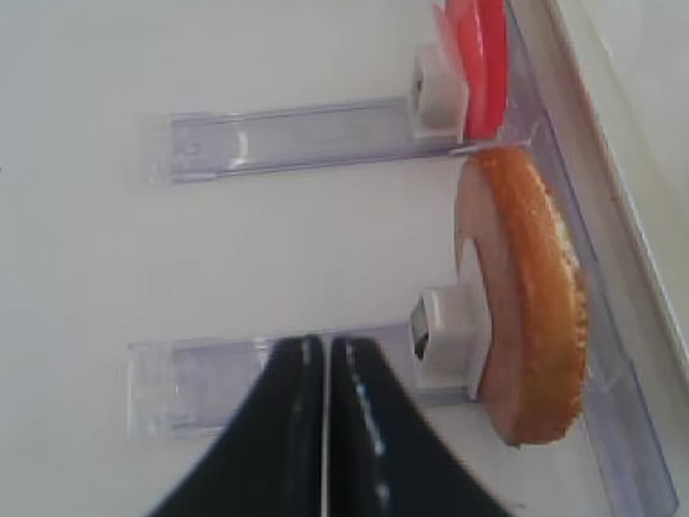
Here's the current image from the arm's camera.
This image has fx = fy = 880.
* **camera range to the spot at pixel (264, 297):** 36.7 cm
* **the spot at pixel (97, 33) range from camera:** 44.7 cm
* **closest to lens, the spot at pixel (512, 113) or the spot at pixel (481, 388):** the spot at pixel (481, 388)
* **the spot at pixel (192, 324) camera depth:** 36.2 cm
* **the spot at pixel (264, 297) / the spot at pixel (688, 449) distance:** 16.7 cm
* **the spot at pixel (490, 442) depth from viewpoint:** 32.7 cm
